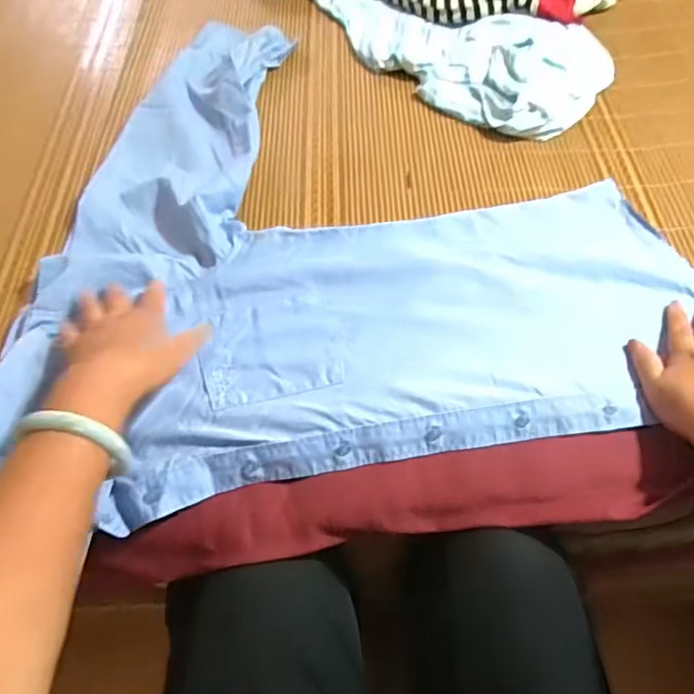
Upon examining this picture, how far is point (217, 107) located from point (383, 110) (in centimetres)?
21.1

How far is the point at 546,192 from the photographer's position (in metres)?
0.699

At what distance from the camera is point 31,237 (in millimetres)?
654

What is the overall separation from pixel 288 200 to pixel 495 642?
1.645 ft

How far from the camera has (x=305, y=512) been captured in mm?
490

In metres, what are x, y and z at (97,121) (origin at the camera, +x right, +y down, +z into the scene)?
(-0.322, -0.290, 0.783)

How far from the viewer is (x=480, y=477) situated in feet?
1.628

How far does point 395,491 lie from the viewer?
49.0cm

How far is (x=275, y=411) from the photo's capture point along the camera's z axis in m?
0.509

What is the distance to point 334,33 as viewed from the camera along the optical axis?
2.905 ft

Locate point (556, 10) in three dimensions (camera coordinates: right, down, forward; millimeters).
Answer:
(294, -469, 848)

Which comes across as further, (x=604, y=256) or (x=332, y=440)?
(x=604, y=256)

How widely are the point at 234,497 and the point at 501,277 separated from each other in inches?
13.26

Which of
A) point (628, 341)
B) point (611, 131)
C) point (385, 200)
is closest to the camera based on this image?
point (628, 341)

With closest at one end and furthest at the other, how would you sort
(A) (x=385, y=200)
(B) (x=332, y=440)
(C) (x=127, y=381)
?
(C) (x=127, y=381)
(B) (x=332, y=440)
(A) (x=385, y=200)

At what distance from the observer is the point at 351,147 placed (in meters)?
0.743

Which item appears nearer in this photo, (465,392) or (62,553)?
(62,553)

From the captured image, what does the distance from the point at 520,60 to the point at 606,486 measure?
58.7 centimetres

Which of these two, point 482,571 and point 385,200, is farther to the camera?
point 385,200

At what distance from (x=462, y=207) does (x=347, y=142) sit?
6.91 inches

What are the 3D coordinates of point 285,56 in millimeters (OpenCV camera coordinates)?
(-86, -404, 847)

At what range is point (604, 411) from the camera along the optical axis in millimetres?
513

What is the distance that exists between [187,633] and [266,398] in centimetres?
20.4
